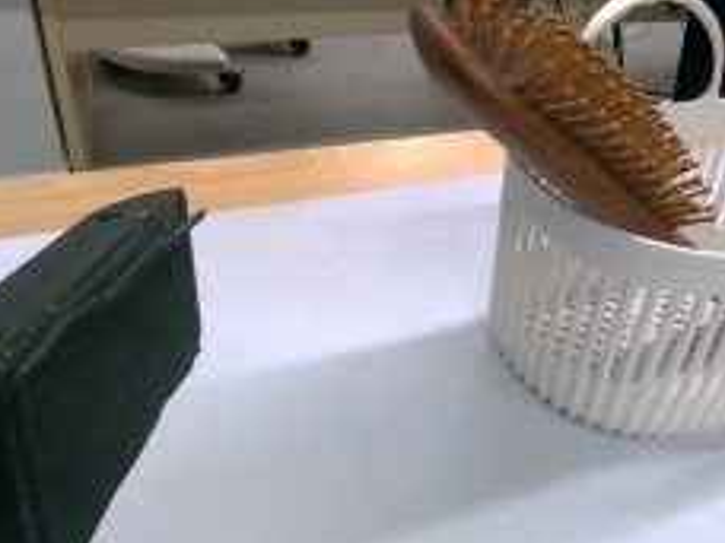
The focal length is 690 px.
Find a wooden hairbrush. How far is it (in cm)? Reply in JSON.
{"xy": [535, 87], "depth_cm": 20.3}
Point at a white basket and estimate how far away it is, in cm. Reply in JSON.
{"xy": [656, 335], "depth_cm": 24.8}
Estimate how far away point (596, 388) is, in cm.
27.0
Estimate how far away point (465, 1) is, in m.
0.222
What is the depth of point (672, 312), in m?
0.241
